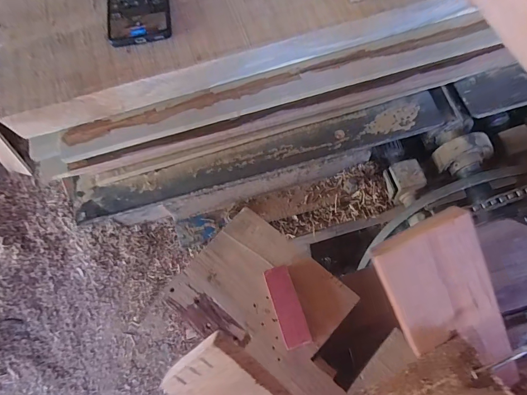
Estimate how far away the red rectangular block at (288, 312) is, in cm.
30.0
